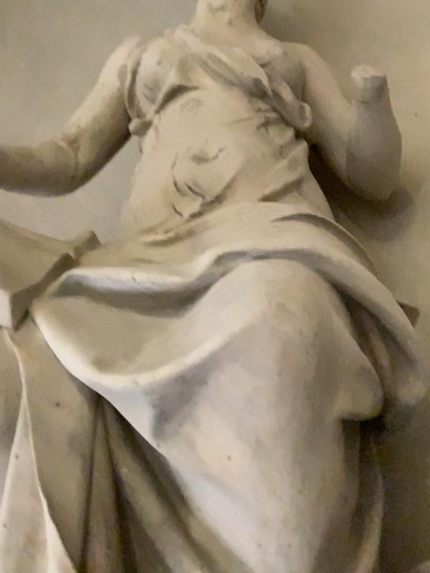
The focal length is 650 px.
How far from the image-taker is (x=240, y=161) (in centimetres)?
190

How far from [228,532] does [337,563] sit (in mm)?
224

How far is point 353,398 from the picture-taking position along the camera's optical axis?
1.27 m

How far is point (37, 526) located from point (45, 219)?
5.72 ft

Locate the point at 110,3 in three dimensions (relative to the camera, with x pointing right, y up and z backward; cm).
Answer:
(-52, 140, -319)

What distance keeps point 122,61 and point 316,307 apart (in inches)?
59.8

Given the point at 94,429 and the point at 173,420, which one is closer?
the point at 173,420

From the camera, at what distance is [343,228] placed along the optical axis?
2124 millimetres

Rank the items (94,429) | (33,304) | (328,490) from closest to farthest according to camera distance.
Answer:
(328,490) < (94,429) < (33,304)

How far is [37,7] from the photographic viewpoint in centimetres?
312

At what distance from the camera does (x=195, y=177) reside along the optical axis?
6.18 feet

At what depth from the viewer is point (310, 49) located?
2.84 m

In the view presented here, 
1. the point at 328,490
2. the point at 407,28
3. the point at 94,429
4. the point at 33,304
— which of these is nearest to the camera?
the point at 328,490

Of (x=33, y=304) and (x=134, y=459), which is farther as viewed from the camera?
(x=33, y=304)

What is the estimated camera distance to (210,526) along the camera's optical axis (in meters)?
1.22

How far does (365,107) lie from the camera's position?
201 cm

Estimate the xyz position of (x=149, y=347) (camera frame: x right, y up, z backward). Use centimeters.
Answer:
(-12, -11, -125)

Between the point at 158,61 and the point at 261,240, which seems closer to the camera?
the point at 261,240

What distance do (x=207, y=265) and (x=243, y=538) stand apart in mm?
505

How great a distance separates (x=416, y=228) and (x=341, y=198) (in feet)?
1.01

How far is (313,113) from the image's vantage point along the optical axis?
2.24 meters

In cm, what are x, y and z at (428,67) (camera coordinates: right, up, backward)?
(85, 87, -251)

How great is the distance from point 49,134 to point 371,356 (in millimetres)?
2020
